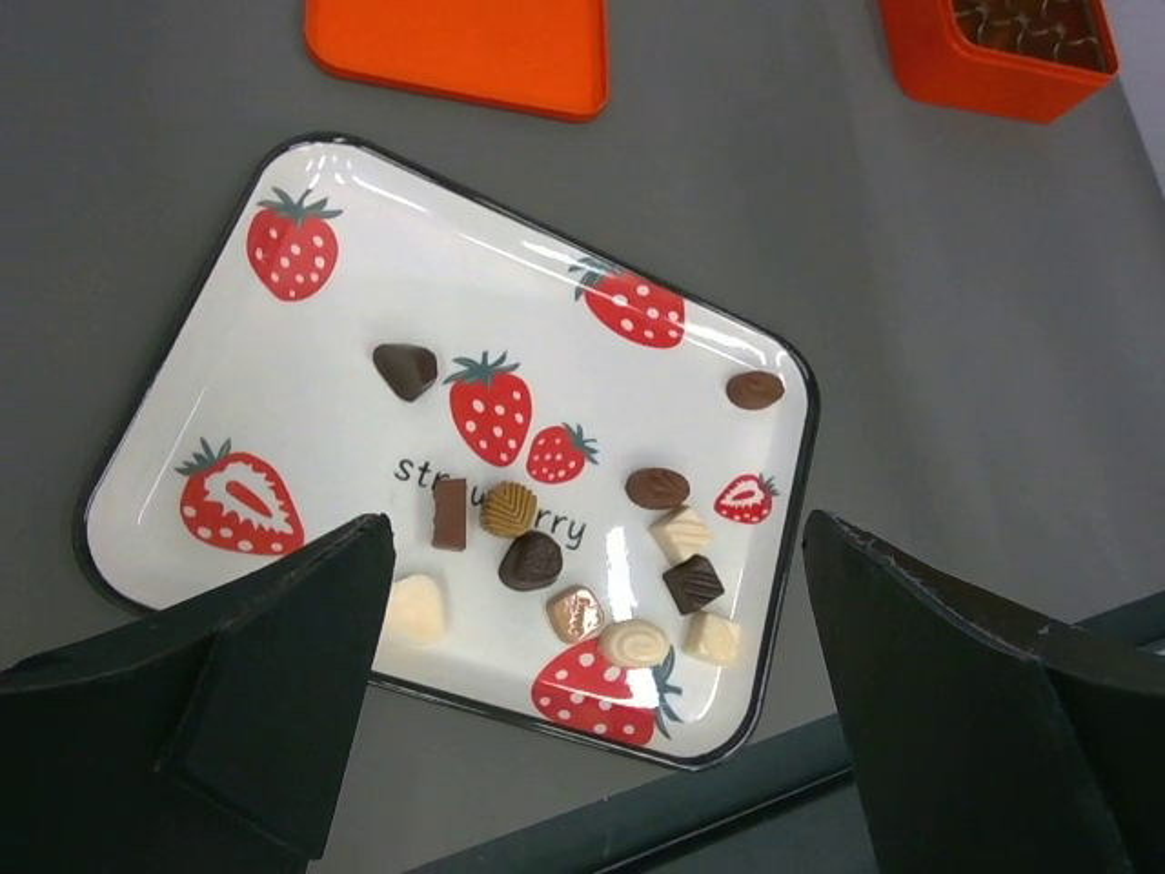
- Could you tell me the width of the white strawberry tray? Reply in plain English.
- From the image, the width of the white strawberry tray is estimated at 35.4 cm.
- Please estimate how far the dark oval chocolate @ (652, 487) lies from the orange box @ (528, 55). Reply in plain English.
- The distance separating the dark oval chocolate @ (652, 487) and the orange box @ (528, 55) is roughly 28.7 cm.
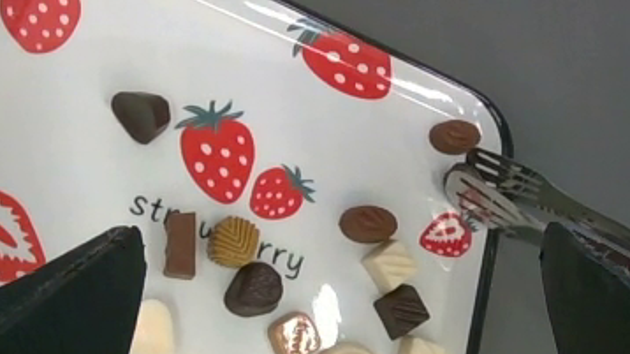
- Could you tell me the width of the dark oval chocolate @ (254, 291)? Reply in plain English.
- From the image, the width of the dark oval chocolate @ (254, 291) is estimated at 2.8 cm.
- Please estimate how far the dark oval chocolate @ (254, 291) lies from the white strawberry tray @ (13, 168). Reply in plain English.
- The distance separating the dark oval chocolate @ (254, 291) and the white strawberry tray @ (13, 168) is roughly 14.8 cm.
